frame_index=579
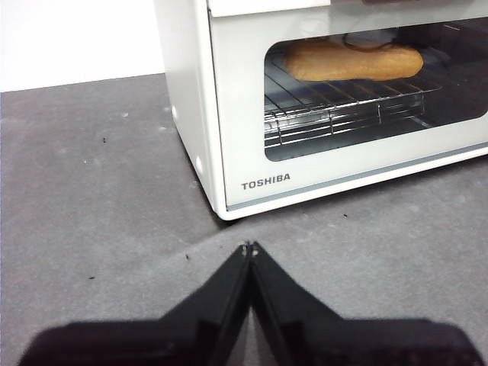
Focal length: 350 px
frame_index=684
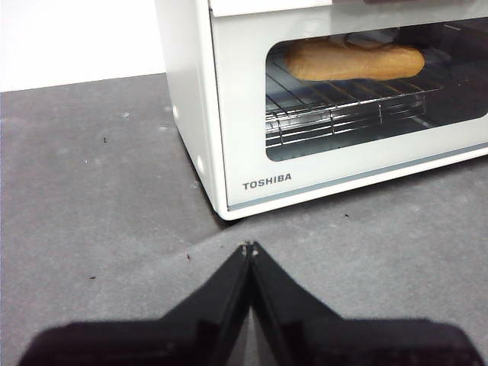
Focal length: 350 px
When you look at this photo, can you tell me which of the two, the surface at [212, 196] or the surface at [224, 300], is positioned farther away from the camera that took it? The surface at [212, 196]
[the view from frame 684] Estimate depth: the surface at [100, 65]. 631 mm
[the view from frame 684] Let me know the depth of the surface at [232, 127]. 232 mm
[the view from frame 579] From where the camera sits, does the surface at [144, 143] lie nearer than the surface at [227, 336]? No
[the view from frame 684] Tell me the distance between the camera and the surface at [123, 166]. 387 mm
